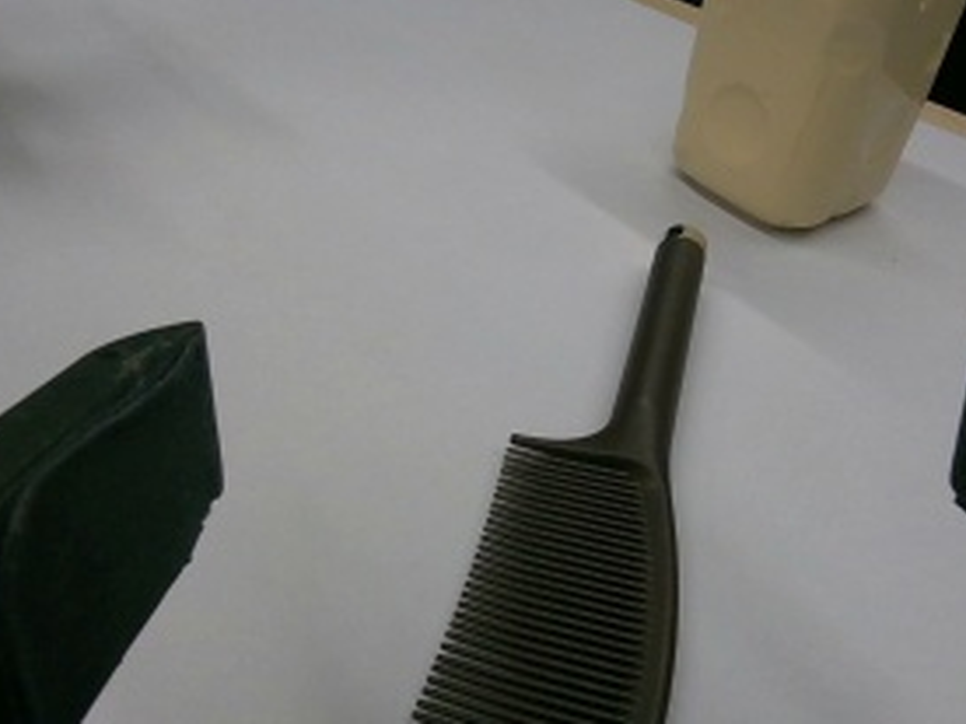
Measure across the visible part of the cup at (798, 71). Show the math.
Actual size ≈ 9.8 cm
Edge pixels: (693, 41), (921, 106)
Apparent size = √((921 - 693)² + (106 - 41)²) = 237 px
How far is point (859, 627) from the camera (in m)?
0.188
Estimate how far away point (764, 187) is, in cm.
31.8
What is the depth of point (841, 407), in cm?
24.9
